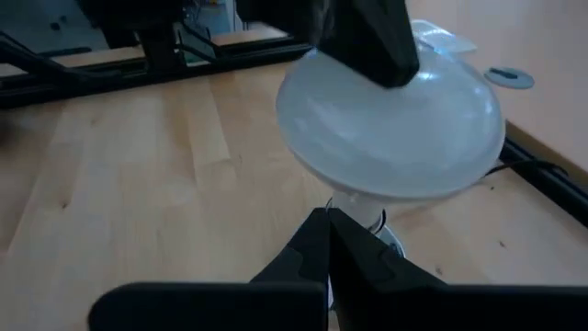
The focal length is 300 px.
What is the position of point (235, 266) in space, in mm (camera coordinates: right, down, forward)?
(-52, 84, 254)

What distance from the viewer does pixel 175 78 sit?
19.30 inches

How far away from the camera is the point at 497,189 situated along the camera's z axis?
0.313 m

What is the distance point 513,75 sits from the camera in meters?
0.491

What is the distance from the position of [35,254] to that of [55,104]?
11.08 inches

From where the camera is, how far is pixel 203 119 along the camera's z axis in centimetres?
41.2

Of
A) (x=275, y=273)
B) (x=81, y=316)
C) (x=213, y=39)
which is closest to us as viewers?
(x=275, y=273)

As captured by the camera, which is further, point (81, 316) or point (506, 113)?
point (506, 113)

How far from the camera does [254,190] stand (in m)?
0.316

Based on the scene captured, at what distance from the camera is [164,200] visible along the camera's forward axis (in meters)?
0.307

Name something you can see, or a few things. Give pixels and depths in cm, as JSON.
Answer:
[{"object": "dome", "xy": [394, 130], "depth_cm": 10.8}]

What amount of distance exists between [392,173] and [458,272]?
0.639 feet

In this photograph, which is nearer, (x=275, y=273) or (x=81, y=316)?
(x=275, y=273)

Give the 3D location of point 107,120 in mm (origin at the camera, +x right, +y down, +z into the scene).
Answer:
(-262, -64, 412)

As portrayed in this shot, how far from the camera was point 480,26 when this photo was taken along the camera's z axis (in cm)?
66.1

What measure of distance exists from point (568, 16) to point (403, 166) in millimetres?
913

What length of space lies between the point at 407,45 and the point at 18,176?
1.392 feet

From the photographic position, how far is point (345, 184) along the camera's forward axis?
0.107m
